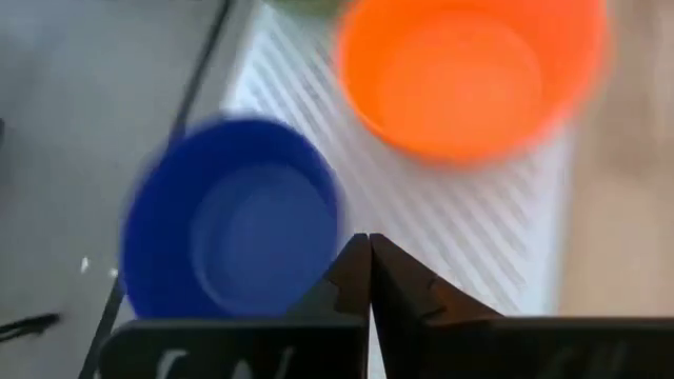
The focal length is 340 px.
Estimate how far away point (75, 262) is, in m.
1.50
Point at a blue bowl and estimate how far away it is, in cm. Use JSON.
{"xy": [230, 242], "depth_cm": 21.6}
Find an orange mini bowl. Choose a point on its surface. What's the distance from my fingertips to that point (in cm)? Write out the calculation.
Where the fingertips would meet: at (371, 252), depth ~ 11.0 cm
Orange mini bowl: at (467, 73), depth ~ 20.7 cm
Ahead = object depth - fingertip depth = 20.7 - 11.0 = 9.7 cm
Right of the fingertips ~ 6.8 cm
Down from the fingertips ~ -9.2 cm
Straight-line distance = sqrt(ahead**2 + right**2 + down**2) = sqrt(9.7**2 + 6.8**2 + (-9.2)**2) = 15.0 cm
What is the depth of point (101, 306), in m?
1.40
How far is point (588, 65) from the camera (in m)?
0.15
